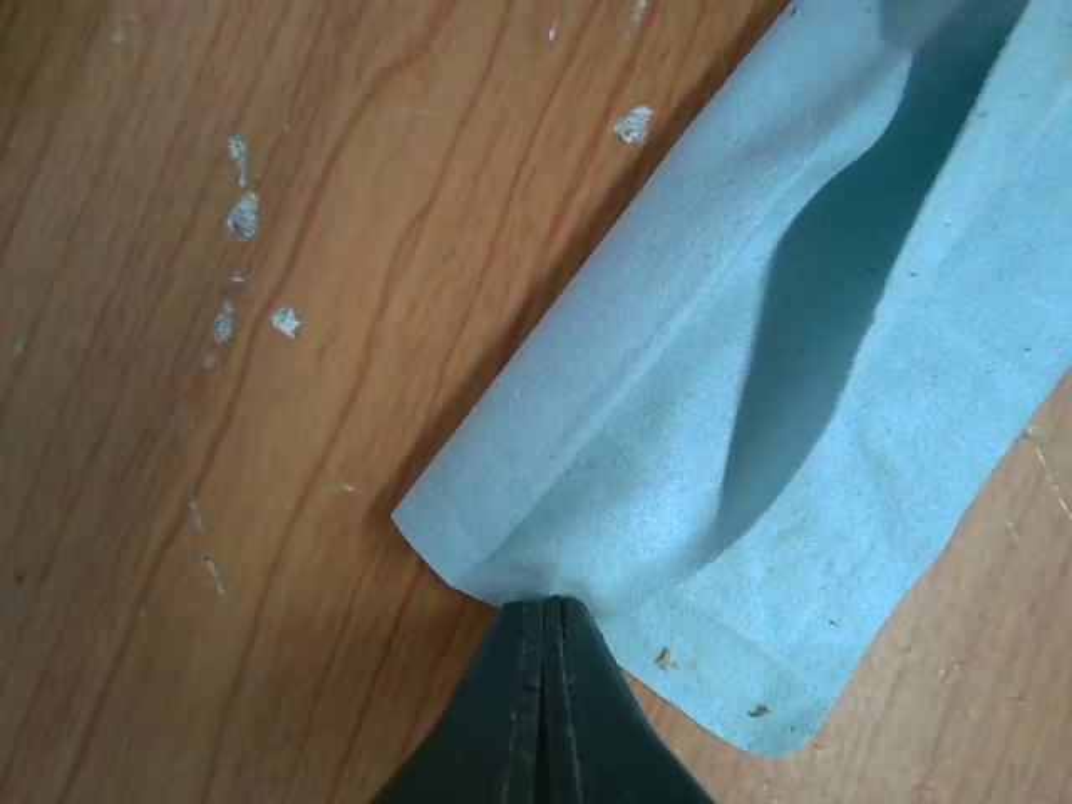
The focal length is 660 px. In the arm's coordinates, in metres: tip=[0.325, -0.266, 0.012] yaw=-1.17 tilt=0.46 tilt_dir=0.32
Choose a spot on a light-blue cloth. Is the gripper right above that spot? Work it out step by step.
Light-blue cloth: at (761, 409)
Where the gripper would land: (539, 643)
Offset right in the image ≈ 0.033 m
Offset up in the image ≈ 0.034 m
Image right, in the arm's axes = (cos(yaw), sin(yaw)) = (cos(-1.17), sin(-1.17)) = (0.390, -0.921)
Image up, in the arm's axes = (-sin(yaw), cos(yaw)) = (0.921, 0.390)
Move = offset right · image right + offset up · image up = 0.033 · (0.390, -0.921) + 0.034 · (0.921, 0.390) = (0.044, -0.017) m
New position = tip + move = (0.325, -0.266) + (0.044, -0.017) = (0.369, -0.283) m
Length of the move = √(0.044² + (-0.017)²) = 0.047 m
Lined up (within 0.02 m)? 0.047 ≥ 0.02, so no
